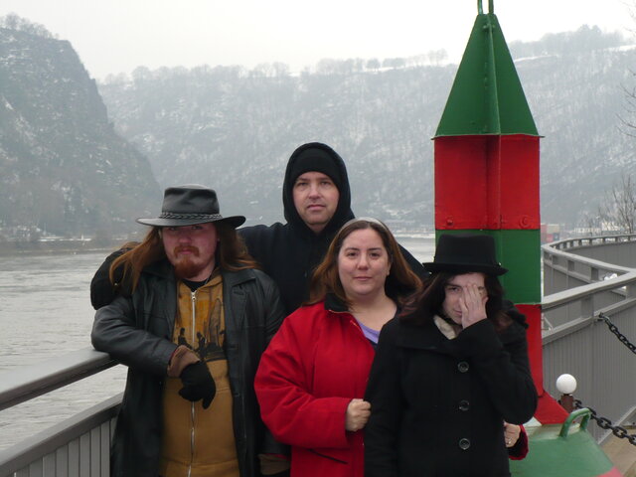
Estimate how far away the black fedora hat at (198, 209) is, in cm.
450.0
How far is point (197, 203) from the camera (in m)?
4.440
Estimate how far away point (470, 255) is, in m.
4.362
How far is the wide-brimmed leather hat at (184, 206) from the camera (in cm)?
450.0
